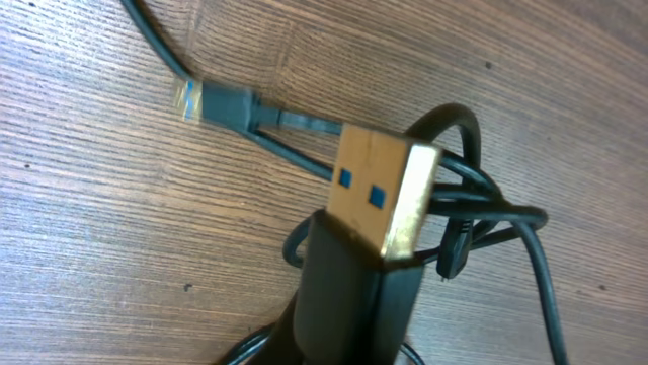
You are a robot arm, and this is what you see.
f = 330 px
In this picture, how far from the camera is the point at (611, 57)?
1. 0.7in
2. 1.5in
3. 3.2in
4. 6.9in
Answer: 4.
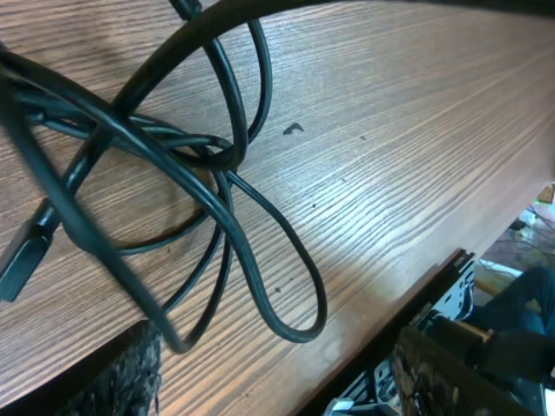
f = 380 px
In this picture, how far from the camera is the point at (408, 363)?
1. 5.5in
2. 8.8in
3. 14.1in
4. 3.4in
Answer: 4.
